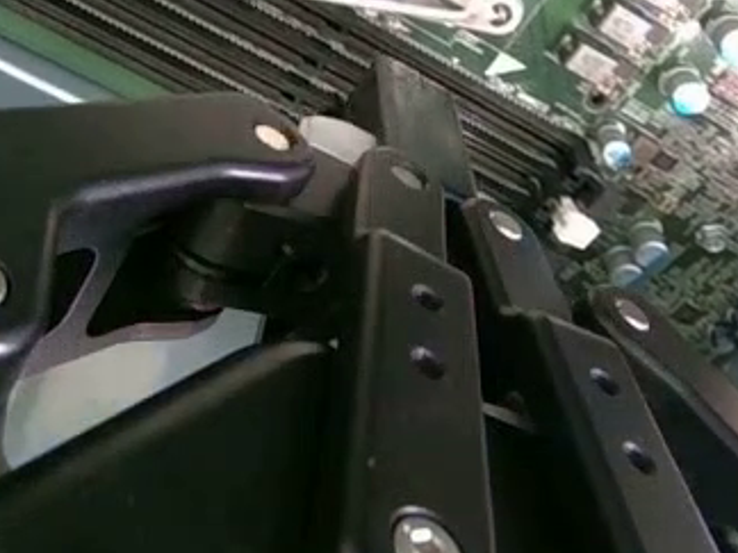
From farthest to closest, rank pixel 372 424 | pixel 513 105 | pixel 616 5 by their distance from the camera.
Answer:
pixel 513 105 → pixel 616 5 → pixel 372 424

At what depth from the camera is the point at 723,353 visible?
0.25m

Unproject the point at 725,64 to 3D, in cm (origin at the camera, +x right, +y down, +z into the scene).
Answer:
(7.9, -4.7, 19.8)

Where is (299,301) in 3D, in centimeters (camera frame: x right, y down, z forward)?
(-0.8, 0.3, 11.0)

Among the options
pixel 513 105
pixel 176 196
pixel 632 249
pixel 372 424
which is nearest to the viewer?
pixel 372 424

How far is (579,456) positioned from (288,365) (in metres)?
0.03

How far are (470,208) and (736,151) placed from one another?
0.380ft

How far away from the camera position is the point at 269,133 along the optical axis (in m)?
0.11

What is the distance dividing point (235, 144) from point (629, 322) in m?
0.06

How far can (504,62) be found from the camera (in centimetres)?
19.9

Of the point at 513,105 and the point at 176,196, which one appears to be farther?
the point at 513,105

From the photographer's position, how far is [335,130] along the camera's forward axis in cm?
13.1

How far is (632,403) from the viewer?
0.308 ft

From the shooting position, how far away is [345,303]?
9.2 centimetres

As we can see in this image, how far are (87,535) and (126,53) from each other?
153mm

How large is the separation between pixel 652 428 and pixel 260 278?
0.05 m

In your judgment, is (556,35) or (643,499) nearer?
(643,499)

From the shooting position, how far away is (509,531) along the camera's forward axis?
0.264 feet

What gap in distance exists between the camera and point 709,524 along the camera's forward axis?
0.10m

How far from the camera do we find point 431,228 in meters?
0.11

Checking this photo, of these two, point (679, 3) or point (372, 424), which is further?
point (679, 3)

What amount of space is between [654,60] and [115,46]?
119 millimetres

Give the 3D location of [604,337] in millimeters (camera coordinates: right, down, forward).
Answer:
(29, 7, 114)
